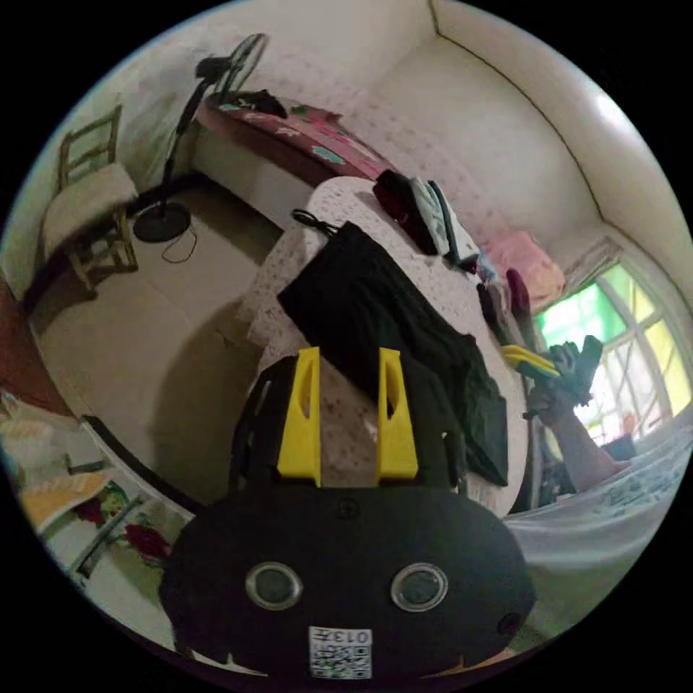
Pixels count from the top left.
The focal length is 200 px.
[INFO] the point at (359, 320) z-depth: 23.4 centimeters.
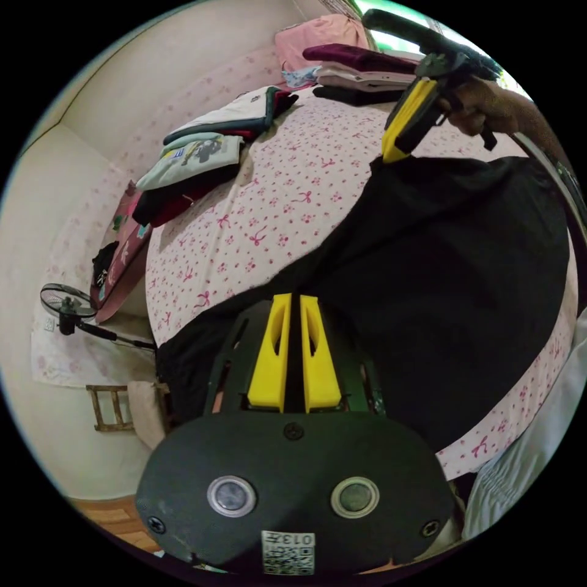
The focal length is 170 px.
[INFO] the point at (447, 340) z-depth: 13.6 centimeters.
